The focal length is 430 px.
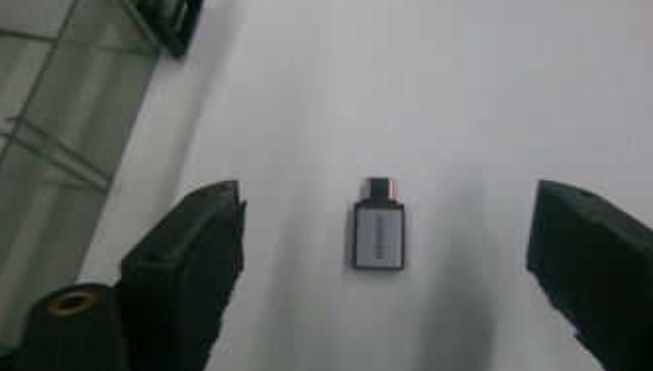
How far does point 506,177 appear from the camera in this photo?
0.424 feet

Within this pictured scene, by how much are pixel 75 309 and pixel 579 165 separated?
136mm

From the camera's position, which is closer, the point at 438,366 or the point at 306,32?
the point at 438,366

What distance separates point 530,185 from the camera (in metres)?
0.128

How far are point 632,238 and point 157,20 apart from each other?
128 mm

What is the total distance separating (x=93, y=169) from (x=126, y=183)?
0.55 inches

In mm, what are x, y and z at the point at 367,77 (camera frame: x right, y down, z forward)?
(14, -36, 142)

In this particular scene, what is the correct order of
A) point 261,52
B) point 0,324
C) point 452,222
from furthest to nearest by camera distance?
point 261,52 → point 452,222 → point 0,324

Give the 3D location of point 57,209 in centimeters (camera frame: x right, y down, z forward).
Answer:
(-6.6, 0.6, 10.8)

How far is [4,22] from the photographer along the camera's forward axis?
0.475 ft

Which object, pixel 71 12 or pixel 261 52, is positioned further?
pixel 261 52

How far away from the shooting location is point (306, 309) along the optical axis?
120 millimetres

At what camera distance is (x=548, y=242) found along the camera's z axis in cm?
8.7

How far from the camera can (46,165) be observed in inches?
3.92

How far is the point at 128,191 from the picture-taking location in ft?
0.435

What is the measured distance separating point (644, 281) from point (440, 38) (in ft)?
0.350

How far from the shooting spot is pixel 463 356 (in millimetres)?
114
